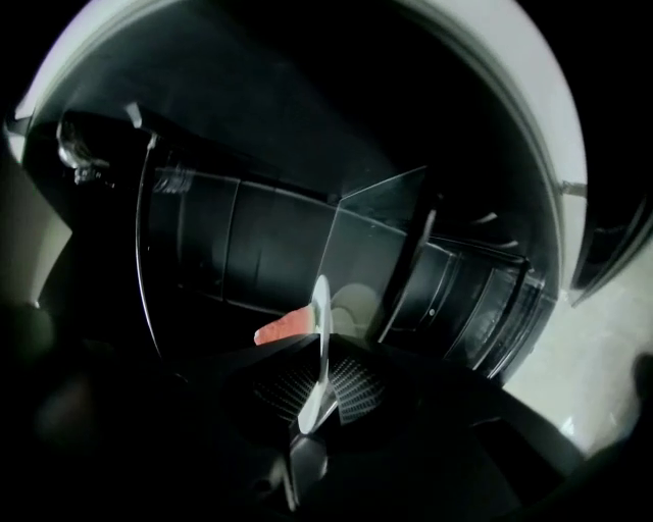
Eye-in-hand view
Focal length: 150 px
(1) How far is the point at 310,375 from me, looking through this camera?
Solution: 90 millimeters.
